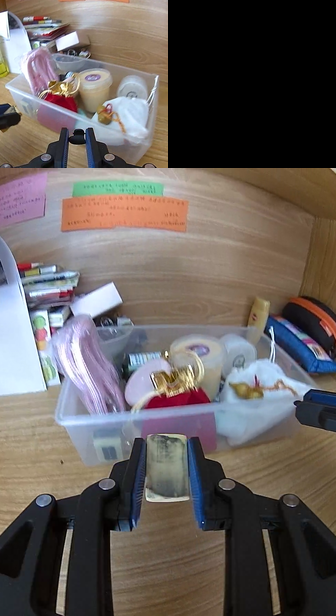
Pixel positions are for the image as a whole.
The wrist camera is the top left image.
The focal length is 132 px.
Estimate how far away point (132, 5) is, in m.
0.247
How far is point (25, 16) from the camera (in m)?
0.396
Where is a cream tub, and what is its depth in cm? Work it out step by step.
Pixel: (94, 88)
Endpoints: (78, 91), (109, 90)
Size in pixels = √((109 - 78)² + (91 - 90)²) = 31 px
Real size ≈ 5.3 cm
Depth = focal length × real size / size in pixels = 132 × 5.3 / 31 = 22.6 cm
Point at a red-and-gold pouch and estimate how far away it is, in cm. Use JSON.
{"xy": [60, 96], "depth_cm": 21.2}
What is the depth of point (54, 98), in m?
0.212
